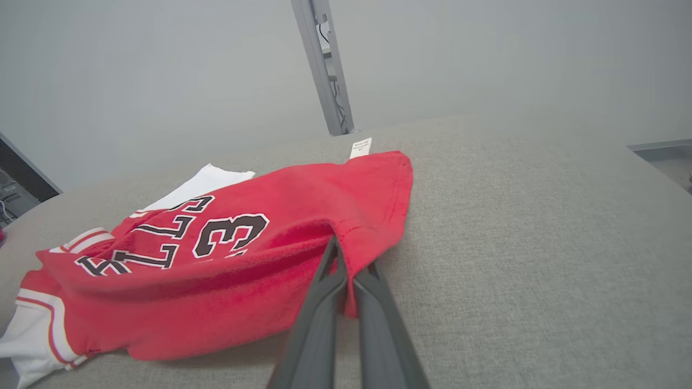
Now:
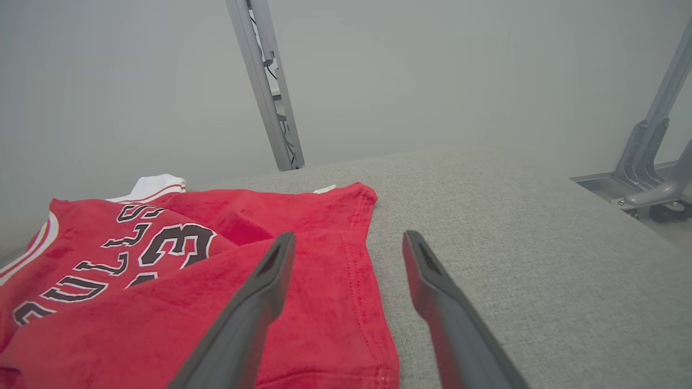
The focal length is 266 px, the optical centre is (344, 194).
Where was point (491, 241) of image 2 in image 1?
[519, 206]
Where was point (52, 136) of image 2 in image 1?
[139, 104]
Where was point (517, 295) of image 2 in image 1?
[532, 253]
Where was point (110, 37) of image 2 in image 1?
[178, 10]
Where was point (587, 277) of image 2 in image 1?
[605, 243]
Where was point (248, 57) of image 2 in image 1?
[300, 15]
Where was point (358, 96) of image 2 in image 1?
[409, 55]
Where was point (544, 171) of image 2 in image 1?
[597, 138]
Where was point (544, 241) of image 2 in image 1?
[573, 208]
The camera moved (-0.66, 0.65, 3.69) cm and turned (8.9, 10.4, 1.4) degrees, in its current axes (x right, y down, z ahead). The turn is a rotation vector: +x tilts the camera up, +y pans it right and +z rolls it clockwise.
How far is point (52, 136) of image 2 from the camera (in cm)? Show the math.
Match in image 1: (139, 104)
Lens distortion: too large to triangulate
Estimated depth ≈ 55.7 cm
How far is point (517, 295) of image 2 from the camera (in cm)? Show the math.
Match in image 1: (532, 253)
Lens distortion: small
With the camera's turn undone = (532, 253) rotated by (-8.9, -10.4, -1.4) degrees = (475, 286)
Shift in x = 475 − 517 = -42 px
Pixels from centre = 475 − 344 = 131 px
Depth = (focal length × move right − pixels from centre × move ahead) / shift = (266 × (-0.66) − 131 × 3.69) / (-42) = (-175.56 − 483.39) / (-42) = -658.95 / (-42) = 15.7 cm
